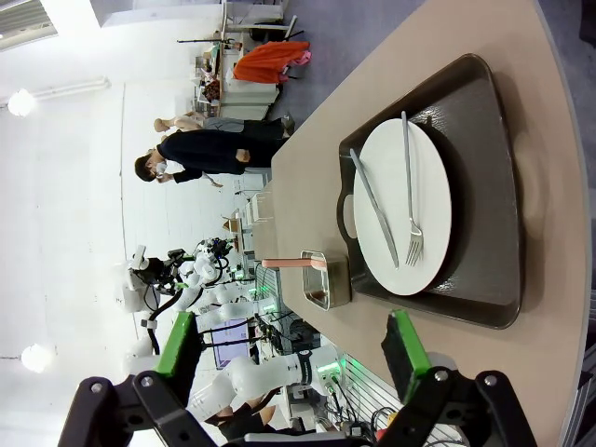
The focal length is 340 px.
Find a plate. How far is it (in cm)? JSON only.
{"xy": [382, 155], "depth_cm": 51.2}
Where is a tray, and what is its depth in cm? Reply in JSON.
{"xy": [477, 286], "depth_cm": 36.0}
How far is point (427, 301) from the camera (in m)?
0.438
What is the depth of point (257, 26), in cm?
351.1
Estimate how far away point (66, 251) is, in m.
3.463
